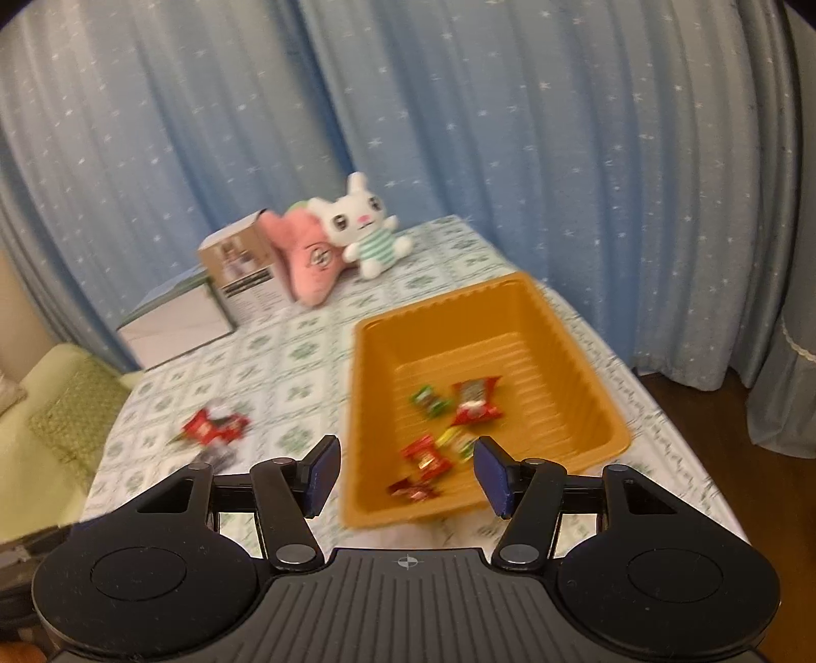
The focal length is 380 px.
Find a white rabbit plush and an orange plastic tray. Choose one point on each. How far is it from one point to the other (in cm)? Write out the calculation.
White rabbit plush: pixel (355, 222), depth ≈ 63.0 cm
Orange plastic tray: pixel (500, 325), depth ≈ 44.5 cm
Gap in the image plane ≈ 27.7 cm
Depth gap = 63.0 - 44.5 = 18.5 cm
Distance = sqrt(gap in the image plane^2 + depth gap^2) = sqrt(27.7^2 + 18.5^2) = 33.3 cm
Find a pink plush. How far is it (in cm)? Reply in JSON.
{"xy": [315, 263], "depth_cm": 67.4}
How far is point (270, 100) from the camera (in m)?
0.655
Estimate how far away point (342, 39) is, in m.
0.577
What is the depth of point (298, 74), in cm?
62.4
